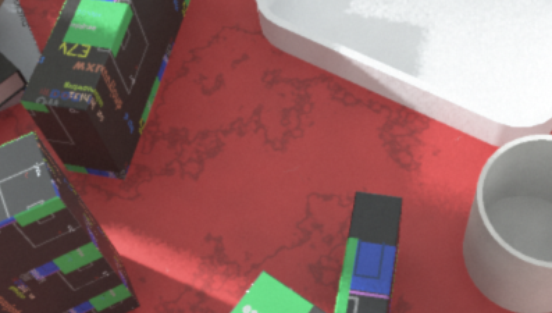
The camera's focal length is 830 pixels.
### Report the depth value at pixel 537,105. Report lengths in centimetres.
About 57.9 centimeters

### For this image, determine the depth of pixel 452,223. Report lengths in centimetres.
About 54.7 centimeters

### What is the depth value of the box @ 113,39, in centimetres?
About 52.7 centimeters

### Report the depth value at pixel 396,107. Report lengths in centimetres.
About 59.3 centimeters

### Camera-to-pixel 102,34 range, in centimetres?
About 53.0 centimeters

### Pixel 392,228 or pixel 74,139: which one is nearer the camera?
Pixel 392,228

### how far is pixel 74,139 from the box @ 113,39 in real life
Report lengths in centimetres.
About 7.0 centimeters

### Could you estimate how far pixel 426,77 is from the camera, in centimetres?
About 59.9 centimeters

